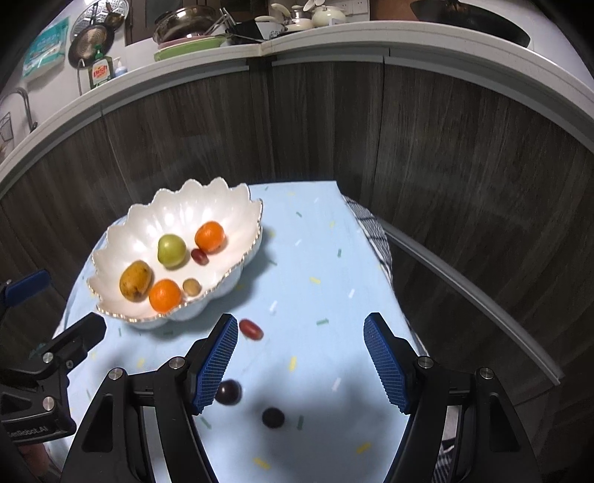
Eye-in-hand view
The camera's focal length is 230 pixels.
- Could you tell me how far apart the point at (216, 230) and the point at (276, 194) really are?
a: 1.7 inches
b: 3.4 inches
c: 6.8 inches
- c
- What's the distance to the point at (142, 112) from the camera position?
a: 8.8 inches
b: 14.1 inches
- b
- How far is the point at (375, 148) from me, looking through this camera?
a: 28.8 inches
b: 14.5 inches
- b
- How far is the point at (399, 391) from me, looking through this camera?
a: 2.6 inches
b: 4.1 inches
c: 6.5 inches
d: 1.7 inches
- a
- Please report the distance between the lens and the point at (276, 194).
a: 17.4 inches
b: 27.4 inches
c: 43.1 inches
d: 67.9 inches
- a
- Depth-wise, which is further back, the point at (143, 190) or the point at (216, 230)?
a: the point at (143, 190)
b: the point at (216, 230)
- a
